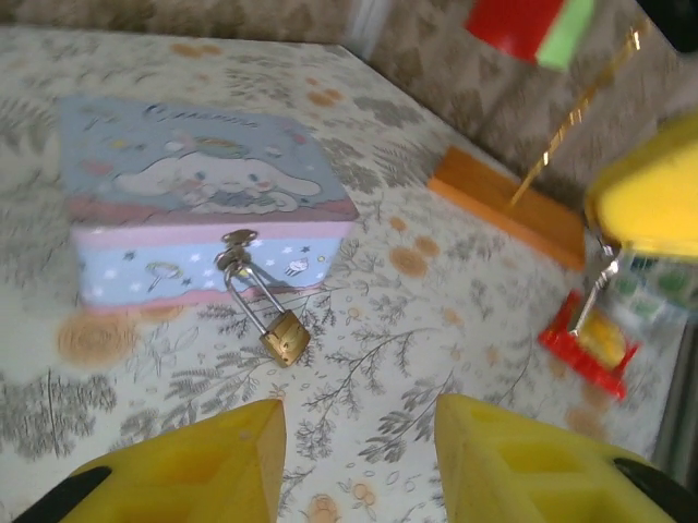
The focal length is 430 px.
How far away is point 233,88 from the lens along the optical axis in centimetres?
52.2

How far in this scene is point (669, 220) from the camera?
124 millimetres

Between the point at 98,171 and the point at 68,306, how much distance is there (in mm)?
85

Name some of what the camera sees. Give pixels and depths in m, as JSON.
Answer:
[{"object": "padlock", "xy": [285, 337], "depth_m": 0.272}]

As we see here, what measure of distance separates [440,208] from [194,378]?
345 mm

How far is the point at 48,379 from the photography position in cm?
22.1

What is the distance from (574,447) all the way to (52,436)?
0.770ft

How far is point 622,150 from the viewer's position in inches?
23.78

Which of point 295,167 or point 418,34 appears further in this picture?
point 418,34

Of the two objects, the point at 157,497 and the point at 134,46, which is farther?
the point at 134,46

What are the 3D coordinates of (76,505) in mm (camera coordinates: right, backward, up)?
(-37, -56, -33)

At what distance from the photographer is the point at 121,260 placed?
23.1 centimetres

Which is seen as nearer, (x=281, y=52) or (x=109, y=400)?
(x=109, y=400)

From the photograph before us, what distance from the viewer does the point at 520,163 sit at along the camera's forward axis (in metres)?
0.706

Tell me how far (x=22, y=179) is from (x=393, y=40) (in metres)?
0.679

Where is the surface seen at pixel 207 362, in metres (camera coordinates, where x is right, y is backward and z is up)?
(-0.089, -0.261, -0.062)

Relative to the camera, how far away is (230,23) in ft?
2.058

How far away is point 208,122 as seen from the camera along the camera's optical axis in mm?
308
